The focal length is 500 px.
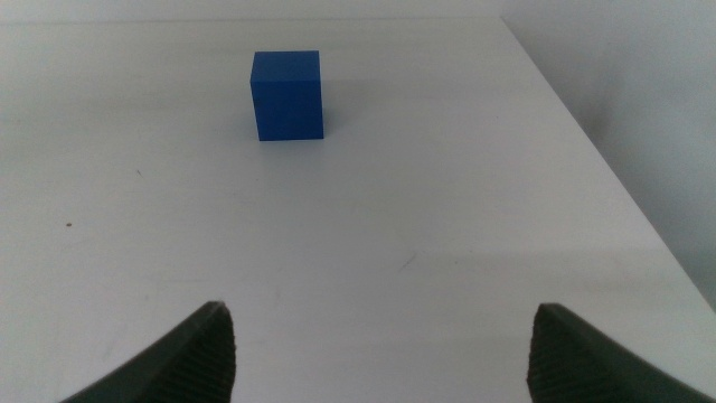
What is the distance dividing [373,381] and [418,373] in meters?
0.022

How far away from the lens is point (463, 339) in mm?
251

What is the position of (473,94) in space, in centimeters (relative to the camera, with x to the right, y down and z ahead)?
(11.0, -9.8, 45.3)

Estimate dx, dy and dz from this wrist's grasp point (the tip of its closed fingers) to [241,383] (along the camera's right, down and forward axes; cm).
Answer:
(-5.8, 5.0, 11.4)

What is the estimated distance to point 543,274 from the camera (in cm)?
28.4

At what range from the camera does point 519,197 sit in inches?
13.33

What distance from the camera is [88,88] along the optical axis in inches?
18.16

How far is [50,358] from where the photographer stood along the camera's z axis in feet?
0.797

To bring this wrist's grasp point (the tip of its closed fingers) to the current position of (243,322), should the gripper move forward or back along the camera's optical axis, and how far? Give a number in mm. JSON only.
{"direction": "forward", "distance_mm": 141}

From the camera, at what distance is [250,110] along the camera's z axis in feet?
1.419

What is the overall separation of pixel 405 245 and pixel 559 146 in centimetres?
16.7

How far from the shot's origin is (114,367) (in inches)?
9.43

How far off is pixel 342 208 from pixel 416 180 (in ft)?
0.195

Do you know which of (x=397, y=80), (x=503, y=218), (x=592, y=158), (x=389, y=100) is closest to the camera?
(x=503, y=218)

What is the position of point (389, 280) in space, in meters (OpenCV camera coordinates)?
(0.022, 0.043, 0.282)

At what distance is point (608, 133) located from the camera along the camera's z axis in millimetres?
607

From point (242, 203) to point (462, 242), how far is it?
0.145 meters

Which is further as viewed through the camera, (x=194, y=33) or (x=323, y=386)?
(x=194, y=33)

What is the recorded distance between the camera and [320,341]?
251 mm

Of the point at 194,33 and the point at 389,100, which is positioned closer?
the point at 389,100

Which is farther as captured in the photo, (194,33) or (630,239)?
(194,33)

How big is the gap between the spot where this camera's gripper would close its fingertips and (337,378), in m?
0.127

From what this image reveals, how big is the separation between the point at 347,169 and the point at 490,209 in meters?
0.104

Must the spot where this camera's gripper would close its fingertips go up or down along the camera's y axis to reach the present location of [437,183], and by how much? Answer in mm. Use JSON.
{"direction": "up", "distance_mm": 47}

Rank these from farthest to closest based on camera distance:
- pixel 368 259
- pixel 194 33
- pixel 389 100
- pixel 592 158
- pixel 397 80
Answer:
pixel 194 33 > pixel 397 80 > pixel 389 100 > pixel 592 158 > pixel 368 259

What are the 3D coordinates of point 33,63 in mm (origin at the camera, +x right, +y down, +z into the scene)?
(-316, -140, 505)

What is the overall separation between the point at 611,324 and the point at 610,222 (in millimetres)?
84
